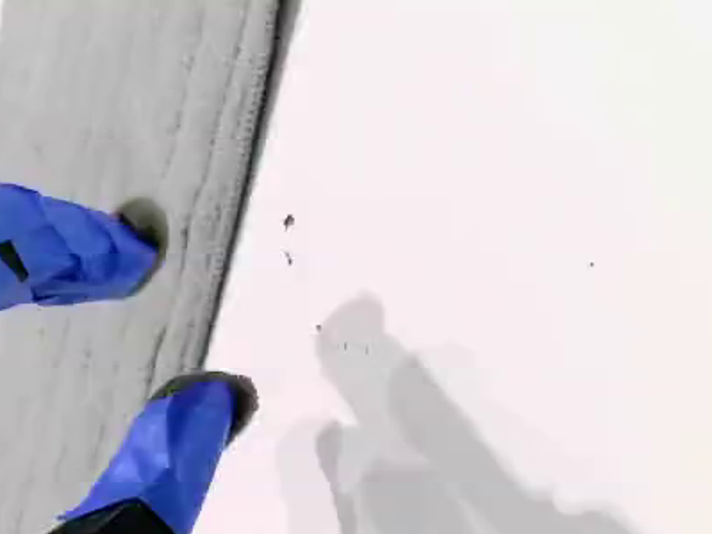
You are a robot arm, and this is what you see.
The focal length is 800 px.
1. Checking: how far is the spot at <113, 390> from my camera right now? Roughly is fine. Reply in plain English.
It's roughly 226 millimetres from the lens.
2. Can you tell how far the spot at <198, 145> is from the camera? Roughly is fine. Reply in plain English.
207 millimetres.
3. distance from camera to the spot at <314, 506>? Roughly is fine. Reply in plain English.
The camera is 153 millimetres from the spot at <314, 506>.
